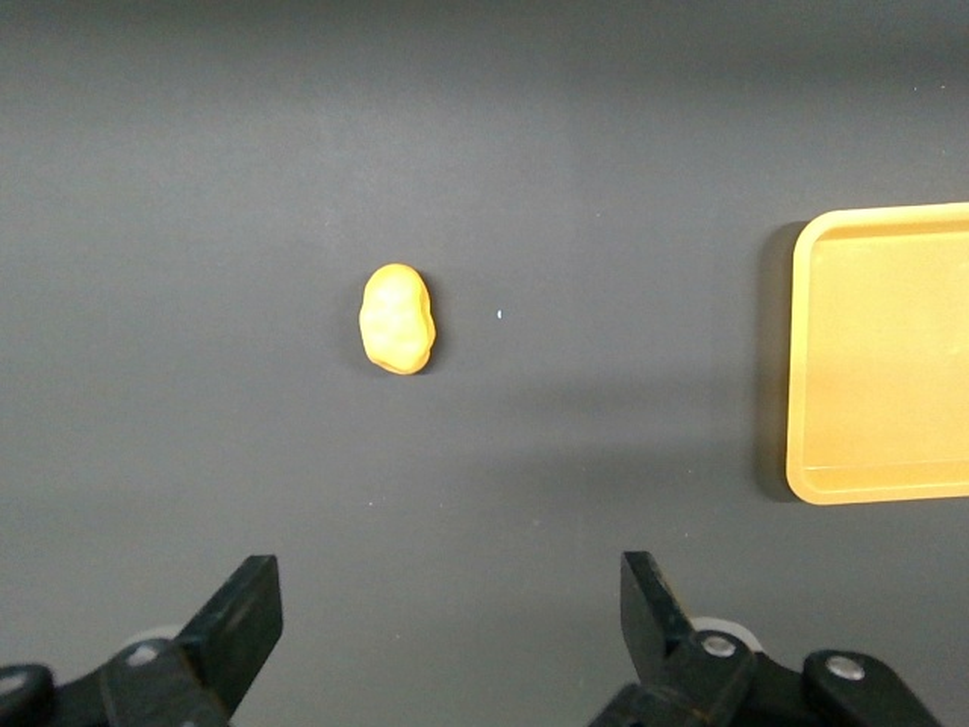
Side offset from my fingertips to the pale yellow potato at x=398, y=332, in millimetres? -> Left: 65 millimetres.
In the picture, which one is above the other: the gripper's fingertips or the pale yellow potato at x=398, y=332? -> The pale yellow potato at x=398, y=332.
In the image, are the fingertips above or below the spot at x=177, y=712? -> Above.
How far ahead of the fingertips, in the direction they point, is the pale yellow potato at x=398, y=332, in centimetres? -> Approx. 33.1 centimetres.
